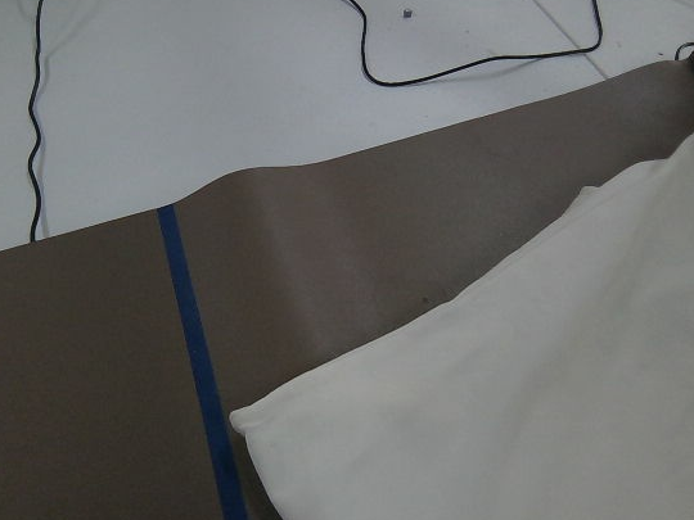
What depth does the camera see the surface at (446, 295) at?

0.318 m.

What depth does the camera see the surface at (270, 393) at?

0.284 m.

What depth does the camera see the surface at (518, 374) at?

0.291 m.

What depth does the camera see the surface at (586, 473) at?

0.262 m.

